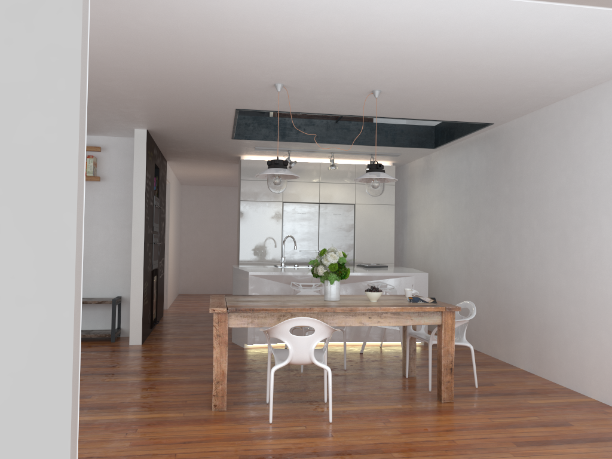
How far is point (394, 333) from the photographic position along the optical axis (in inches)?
246

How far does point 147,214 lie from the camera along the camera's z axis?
635cm

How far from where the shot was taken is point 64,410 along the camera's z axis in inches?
72.2

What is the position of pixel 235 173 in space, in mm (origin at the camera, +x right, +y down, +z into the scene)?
(-1331, -1059, 10045)

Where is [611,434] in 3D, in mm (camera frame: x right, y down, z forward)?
(1972, 1323, 3425)

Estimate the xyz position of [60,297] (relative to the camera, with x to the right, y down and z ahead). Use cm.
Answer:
(-85, 24, 184)

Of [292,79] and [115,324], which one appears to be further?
[115,324]

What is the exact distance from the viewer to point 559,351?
4.66 metres

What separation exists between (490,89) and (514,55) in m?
0.80

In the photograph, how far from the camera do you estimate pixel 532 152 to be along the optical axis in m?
5.12

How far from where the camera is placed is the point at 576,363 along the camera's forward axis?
443cm

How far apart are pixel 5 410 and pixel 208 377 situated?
2.99 metres

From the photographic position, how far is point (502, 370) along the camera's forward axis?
5.13m

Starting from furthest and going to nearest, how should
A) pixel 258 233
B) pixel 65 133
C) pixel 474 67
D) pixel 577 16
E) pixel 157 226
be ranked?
1. pixel 258 233
2. pixel 157 226
3. pixel 474 67
4. pixel 577 16
5. pixel 65 133

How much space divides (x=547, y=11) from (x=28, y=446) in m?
3.21

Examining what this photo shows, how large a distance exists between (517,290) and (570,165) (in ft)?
4.59

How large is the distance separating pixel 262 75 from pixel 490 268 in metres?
3.36

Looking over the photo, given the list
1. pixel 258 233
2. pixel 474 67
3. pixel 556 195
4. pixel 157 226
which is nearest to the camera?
pixel 474 67

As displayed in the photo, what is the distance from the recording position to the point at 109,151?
6.65 m

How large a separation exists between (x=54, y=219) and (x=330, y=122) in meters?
5.34

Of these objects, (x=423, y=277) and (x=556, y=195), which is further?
(x=423, y=277)

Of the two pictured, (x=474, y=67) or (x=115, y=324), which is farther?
(x=115, y=324)

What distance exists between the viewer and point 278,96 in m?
4.72
